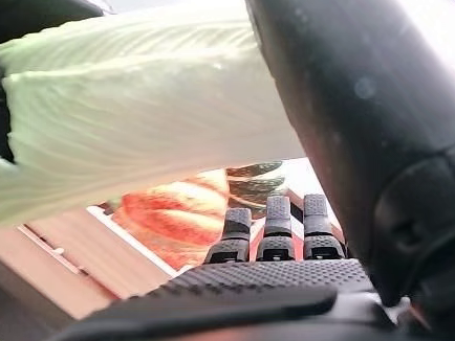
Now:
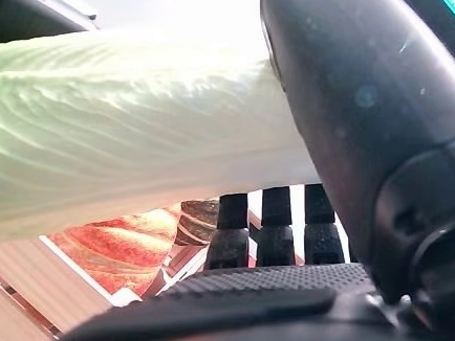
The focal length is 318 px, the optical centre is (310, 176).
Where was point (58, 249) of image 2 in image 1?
[120, 231]
